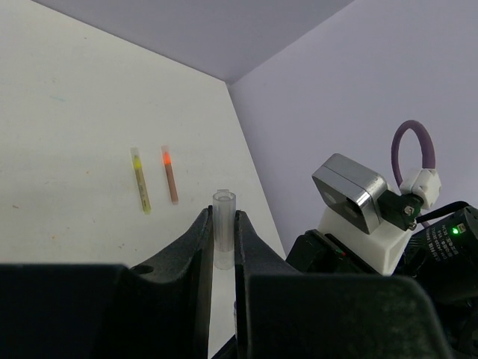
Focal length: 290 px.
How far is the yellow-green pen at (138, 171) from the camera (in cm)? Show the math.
Real size ≈ 12.2 cm
Edges: (133, 147), (147, 213)
Size in the image = √((147 - 133)² + (213 - 147)²) = 67 px
Distance from the camera = focal length · real size / size in the image = 290 · 12.2 / 67 = 52.8 cm
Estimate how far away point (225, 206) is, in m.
0.14
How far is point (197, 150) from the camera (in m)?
0.67
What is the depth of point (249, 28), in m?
0.71
